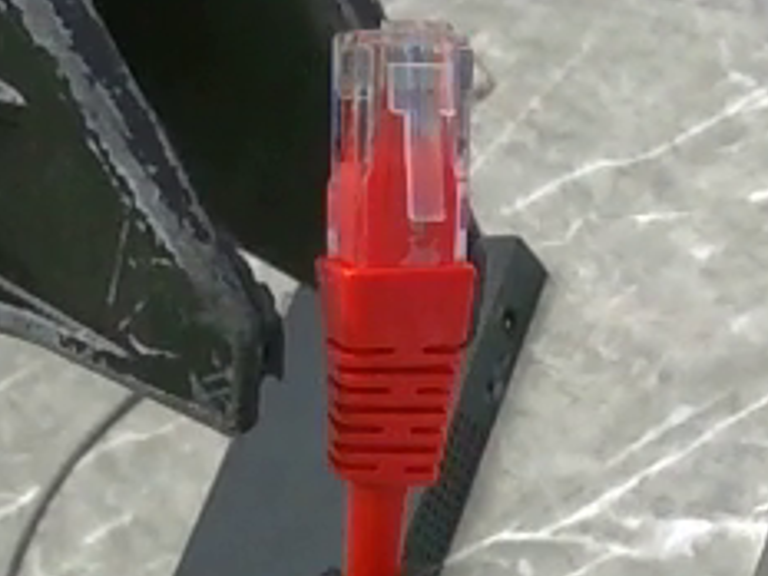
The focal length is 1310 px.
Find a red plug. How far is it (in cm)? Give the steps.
Position in the image: (402, 223)
Endpoints: (398, 24), (398, 567)
Size in pixels = 567 − 24 = 543 px
Physical size ≈ 5.3 cm
Distance = focal length × physical size ÷ size in pixels = 1310 × 5.3 ÷ 543 = 12.8 cm
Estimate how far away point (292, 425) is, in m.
0.496
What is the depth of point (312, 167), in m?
0.146
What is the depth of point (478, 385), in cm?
46.8
